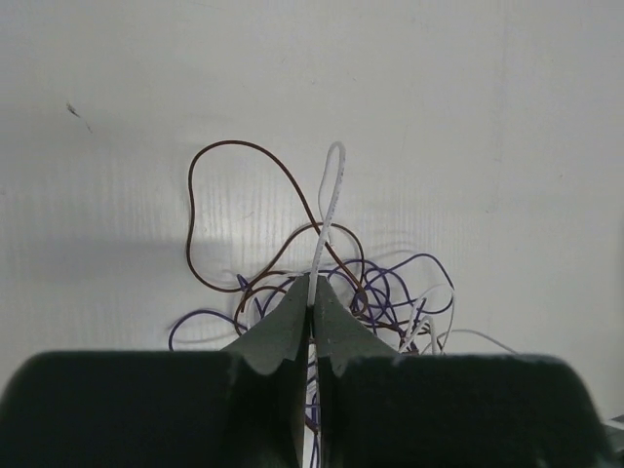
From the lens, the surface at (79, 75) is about 188 millimetres away.
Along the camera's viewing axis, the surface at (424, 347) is 298 millimetres out.
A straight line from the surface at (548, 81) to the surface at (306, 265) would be 270 millimetres long.
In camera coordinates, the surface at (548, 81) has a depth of 328 millimetres.
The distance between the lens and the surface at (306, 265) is 248 millimetres.
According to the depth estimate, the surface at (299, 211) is 243 millimetres from the camera.
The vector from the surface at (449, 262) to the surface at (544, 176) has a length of 128 millimetres.
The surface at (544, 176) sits 336 millimetres from the camera.
